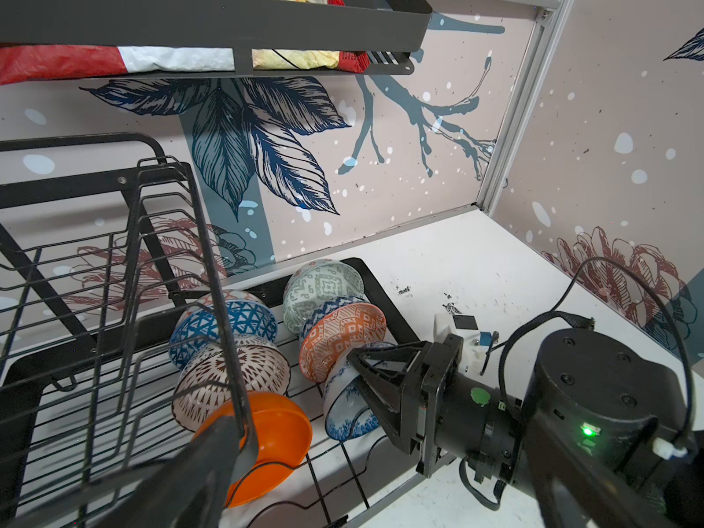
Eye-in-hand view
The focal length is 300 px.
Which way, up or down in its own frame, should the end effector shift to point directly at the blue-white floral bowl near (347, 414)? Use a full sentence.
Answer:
To aim directly at the blue-white floral bowl near (347, 414), the end effector must shift, in its own frame, down.
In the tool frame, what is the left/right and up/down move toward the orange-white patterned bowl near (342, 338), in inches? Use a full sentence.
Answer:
The alignment correction needed for the orange-white patterned bowl near (342, 338) in the gripper's frame is 1.5 in to the left and 5.7 in down.
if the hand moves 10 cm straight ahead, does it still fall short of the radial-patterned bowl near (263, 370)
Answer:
Yes
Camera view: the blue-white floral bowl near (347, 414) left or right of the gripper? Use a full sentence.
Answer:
Relative to the end effector, the blue-white floral bowl near (347, 414) falls on the left.
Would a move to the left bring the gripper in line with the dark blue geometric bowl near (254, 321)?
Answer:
Yes
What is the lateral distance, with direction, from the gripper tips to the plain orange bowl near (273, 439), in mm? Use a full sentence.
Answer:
The lateral move that lines the hand up with the plain orange bowl near (273, 439) is 104 mm to the left.
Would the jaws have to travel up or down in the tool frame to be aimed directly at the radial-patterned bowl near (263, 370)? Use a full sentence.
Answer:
To aim directly at the radial-patterned bowl near (263, 370), the end effector must shift, in its own frame, down.
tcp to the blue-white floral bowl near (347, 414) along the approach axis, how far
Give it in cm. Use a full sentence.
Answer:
The approach depth from the fingertips to the blue-white floral bowl near (347, 414) is about 14.2 cm.
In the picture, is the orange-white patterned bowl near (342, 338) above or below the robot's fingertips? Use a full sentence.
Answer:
The orange-white patterned bowl near (342, 338) appears above the robot's fingertips in the picture.
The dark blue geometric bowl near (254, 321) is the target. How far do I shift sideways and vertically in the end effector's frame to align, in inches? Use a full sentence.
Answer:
In the gripper frame, pointing the fingers straight at the dark blue geometric bowl near (254, 321) calls for a shift of 5.6 in to the left and 5.1 in down.
